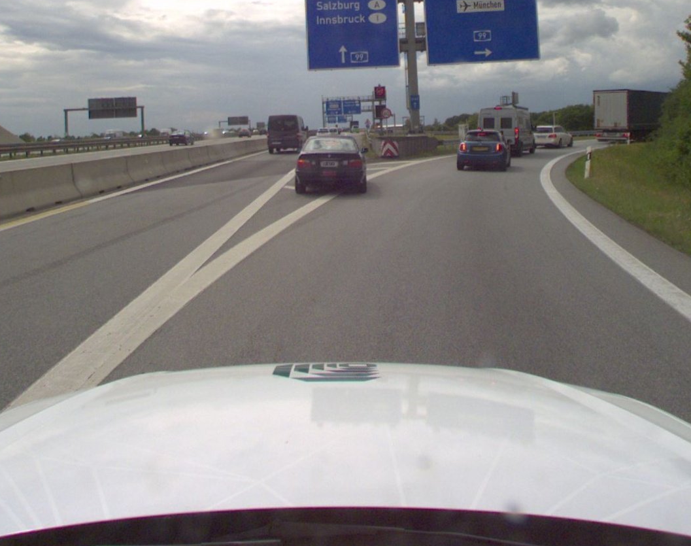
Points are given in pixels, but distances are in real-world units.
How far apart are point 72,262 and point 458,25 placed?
1372 inches

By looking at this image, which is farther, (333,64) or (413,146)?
(333,64)

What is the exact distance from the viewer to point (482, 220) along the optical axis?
10.6 metres

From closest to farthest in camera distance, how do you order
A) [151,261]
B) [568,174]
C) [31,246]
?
[151,261], [31,246], [568,174]

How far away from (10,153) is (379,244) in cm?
3351

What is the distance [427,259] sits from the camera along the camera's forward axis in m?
7.49

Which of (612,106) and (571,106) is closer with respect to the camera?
(612,106)

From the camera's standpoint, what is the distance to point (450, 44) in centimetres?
3757

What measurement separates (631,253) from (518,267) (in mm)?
1724

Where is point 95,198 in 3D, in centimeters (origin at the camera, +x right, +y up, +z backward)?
(-564, 162, -1402)

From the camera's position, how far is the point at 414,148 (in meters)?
31.6

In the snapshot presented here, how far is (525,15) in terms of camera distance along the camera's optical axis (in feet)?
122

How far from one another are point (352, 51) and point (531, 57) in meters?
11.0

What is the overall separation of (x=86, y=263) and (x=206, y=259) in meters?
1.39

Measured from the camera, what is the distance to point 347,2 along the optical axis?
121 ft

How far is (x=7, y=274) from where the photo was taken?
6.93 metres

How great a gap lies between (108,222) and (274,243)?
366 centimetres

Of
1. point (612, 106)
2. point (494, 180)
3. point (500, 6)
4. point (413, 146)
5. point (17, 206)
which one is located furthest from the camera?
point (612, 106)

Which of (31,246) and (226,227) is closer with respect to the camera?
(31,246)

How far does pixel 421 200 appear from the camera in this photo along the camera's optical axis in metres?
13.3

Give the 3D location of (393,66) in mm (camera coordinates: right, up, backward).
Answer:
(2961, 12467, -37764)

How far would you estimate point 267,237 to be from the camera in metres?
9.01

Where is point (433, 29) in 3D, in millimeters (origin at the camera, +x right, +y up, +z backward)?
(5445, 14736, -37347)
